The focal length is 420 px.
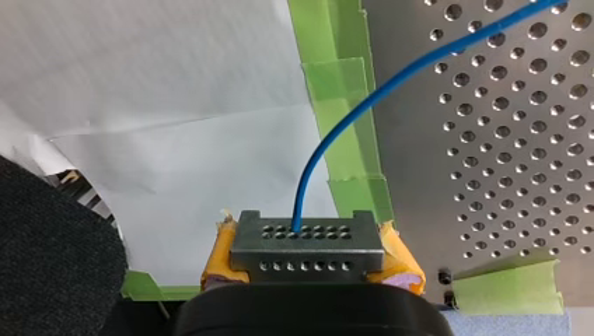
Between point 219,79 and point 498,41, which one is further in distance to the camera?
point 219,79

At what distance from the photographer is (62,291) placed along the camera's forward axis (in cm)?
40.0

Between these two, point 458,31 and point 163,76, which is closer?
point 458,31

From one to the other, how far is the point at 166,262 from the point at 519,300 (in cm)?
34.1

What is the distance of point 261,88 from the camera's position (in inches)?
11.39

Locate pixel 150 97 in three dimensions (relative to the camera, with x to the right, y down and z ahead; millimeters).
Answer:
(-116, -64, 330)

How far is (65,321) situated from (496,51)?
414 mm

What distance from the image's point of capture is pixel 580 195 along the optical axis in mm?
279

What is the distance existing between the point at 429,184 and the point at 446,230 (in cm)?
4.7

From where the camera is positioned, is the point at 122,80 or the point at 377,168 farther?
the point at 122,80

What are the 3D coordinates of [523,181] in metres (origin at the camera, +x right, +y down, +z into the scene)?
(0.150, 0.001, 0.283)

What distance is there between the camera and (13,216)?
0.400m

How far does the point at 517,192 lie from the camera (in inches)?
11.39

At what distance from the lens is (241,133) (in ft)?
1.048

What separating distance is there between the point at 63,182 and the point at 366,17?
0.380 m

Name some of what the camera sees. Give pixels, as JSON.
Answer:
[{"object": "blue cable", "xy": [336, 132]}]

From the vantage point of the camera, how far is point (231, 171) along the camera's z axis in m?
0.347

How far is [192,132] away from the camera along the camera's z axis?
33.6cm
